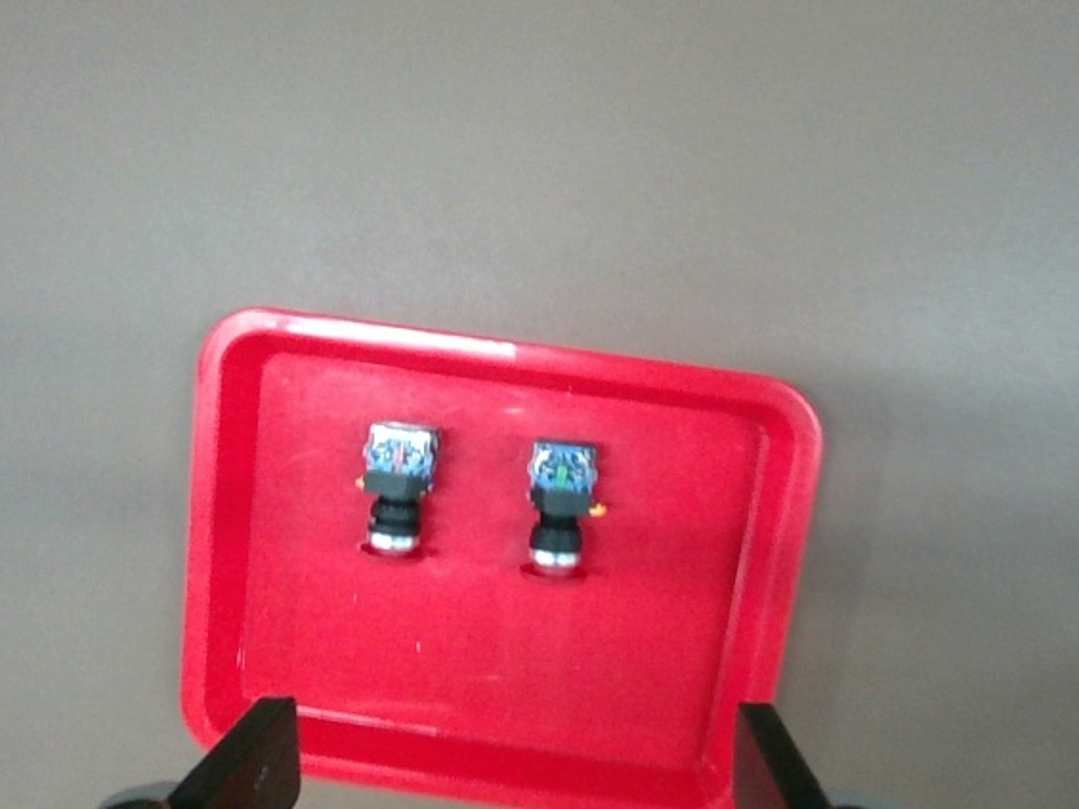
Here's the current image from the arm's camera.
What's the red tray's width?
=> 0.334 m.
So how far away from us is the red tray in this picture?
=> 0.445 m.
